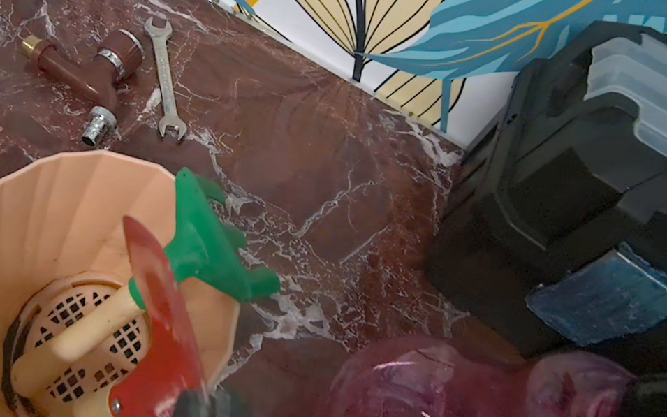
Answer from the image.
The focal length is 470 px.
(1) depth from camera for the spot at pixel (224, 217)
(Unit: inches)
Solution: 15.2 inches
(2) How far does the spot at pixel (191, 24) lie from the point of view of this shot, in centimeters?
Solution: 47.6 centimeters
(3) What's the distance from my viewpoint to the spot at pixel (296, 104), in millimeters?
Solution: 485 millimeters
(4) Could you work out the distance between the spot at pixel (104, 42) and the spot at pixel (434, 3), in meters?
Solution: 0.325 meters
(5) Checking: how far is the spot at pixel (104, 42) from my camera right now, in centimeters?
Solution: 37.7 centimeters
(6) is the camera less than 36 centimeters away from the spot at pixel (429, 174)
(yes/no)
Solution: no
